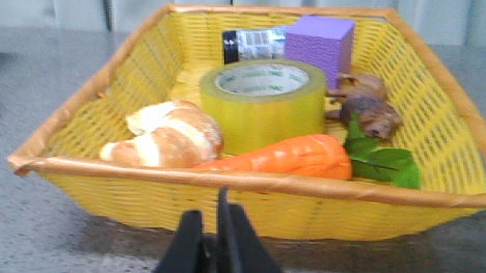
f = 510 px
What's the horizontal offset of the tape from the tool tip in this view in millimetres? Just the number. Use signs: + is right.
42

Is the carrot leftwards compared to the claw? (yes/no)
no

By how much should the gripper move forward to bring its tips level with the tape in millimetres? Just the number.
283

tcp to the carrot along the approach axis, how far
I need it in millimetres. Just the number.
227

